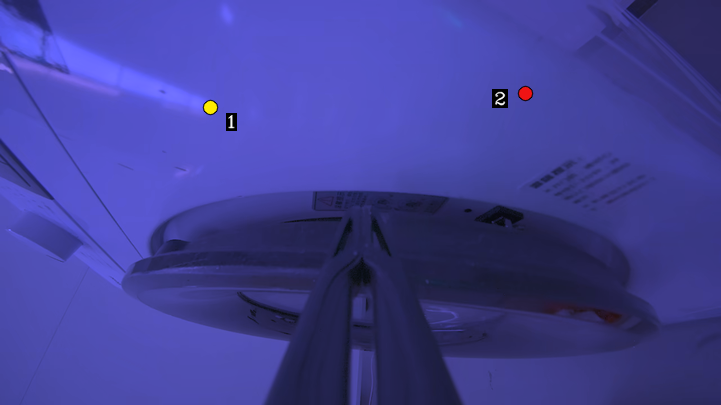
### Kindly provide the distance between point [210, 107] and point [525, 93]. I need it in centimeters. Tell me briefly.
From point [210, 107] to point [525, 93] it is 11.4 cm.

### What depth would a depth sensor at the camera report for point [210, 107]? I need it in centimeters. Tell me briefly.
Point [210, 107] sits 10.5 cm from the camera.

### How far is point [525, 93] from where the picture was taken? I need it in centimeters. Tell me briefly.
The camera is separated from point [525, 93] by 9.5 cm.

